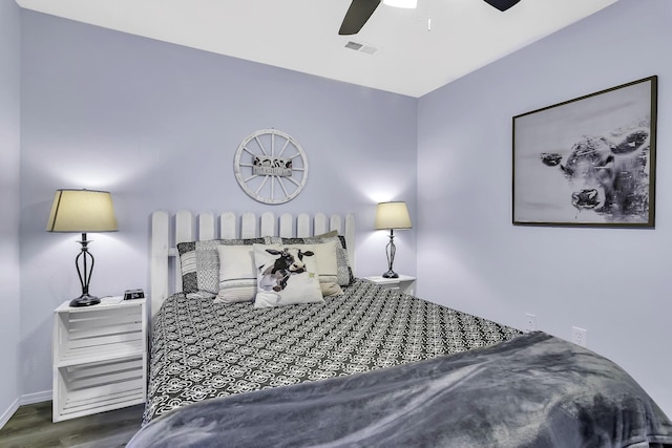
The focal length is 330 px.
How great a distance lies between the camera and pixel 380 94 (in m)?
3.44

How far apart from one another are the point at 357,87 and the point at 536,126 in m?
1.66

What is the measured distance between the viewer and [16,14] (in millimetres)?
2080

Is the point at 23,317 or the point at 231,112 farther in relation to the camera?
the point at 231,112

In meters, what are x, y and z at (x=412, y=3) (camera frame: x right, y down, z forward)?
(0.39, -1.12, 1.67)

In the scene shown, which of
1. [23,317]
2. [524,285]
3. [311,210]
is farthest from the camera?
[311,210]

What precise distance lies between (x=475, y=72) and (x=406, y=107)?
781 mm

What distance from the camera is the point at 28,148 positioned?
214 cm

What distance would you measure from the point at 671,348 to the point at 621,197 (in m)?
0.89

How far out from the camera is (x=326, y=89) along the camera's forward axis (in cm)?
314

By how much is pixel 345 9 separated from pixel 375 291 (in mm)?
1901

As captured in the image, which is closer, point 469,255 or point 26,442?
point 26,442

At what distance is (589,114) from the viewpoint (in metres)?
2.18

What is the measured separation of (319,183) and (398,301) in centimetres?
146

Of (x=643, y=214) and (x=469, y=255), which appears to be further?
(x=469, y=255)

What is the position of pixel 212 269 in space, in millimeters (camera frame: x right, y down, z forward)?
(-838, 307, 2238)

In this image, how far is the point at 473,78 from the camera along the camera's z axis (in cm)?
303

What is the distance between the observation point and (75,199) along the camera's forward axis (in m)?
1.96

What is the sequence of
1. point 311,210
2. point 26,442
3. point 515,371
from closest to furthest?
point 515,371 → point 26,442 → point 311,210

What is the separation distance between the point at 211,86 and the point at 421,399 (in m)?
2.70

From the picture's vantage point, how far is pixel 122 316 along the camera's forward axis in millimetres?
2320

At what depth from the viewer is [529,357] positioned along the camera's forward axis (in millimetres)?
1106

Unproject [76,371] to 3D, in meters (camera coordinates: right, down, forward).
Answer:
(-1.73, 0.98, 2.19)
